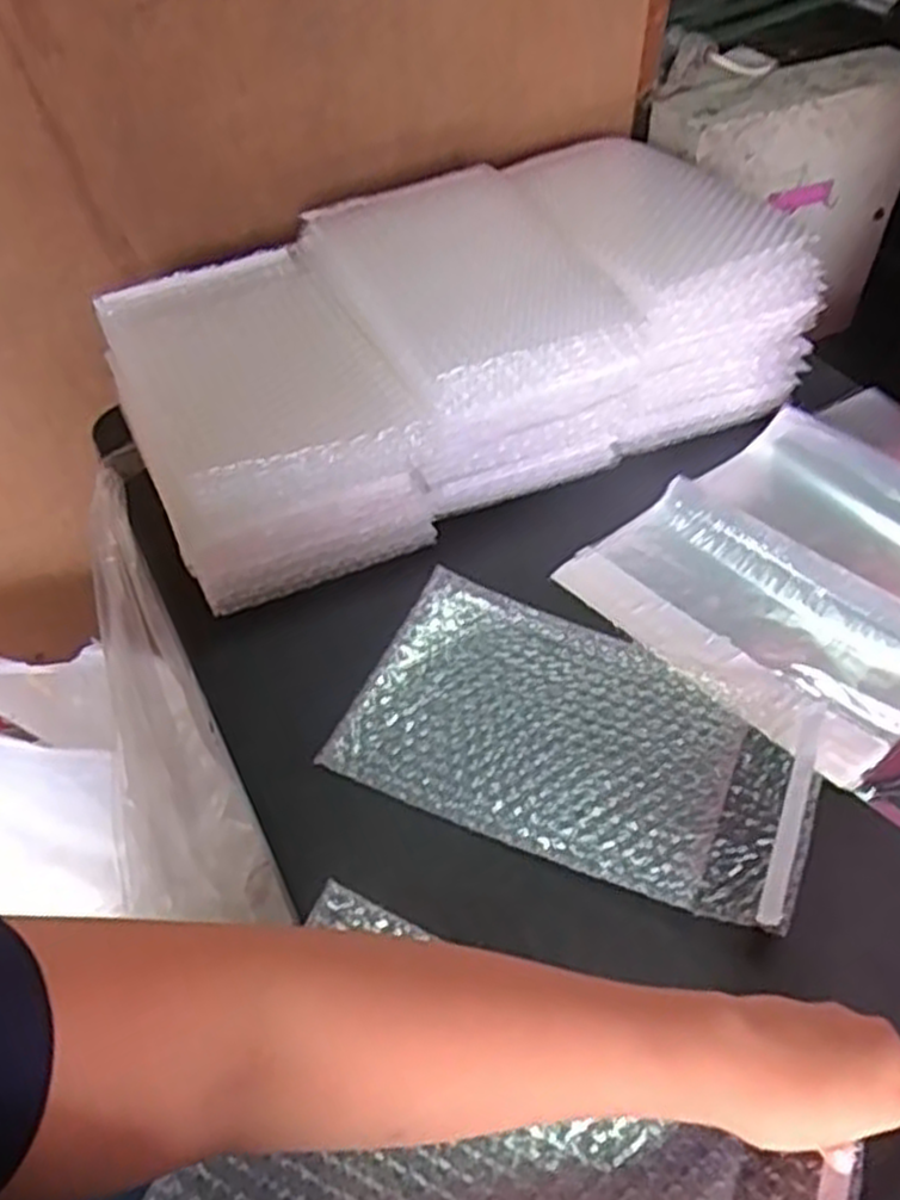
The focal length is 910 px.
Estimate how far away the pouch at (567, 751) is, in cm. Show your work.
Edges: (375, 667), (810, 840)
Actual size ≈ 31.0 cm
Size in the image = √((810 - 375)² + (840 - 667)²) = 468 px
Distance from the camera = focal length · actual size / size in the image = 910 · 31.0 / 468 = 60.3 cm
